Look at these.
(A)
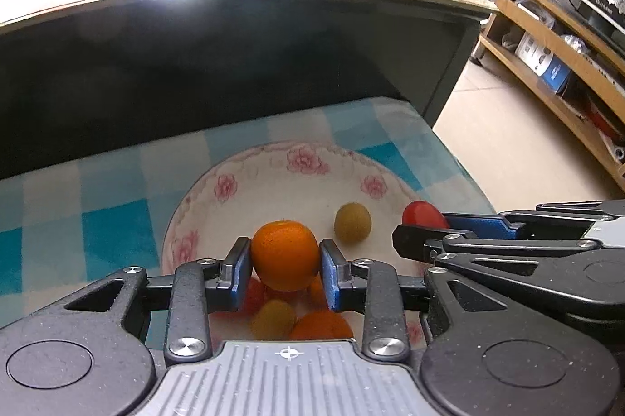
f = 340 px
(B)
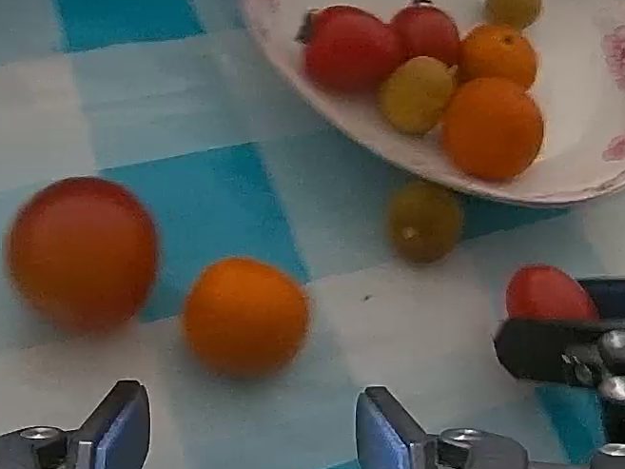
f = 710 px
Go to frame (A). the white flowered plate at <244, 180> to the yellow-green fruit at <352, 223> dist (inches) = 3
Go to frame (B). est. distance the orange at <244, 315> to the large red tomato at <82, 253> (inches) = 2
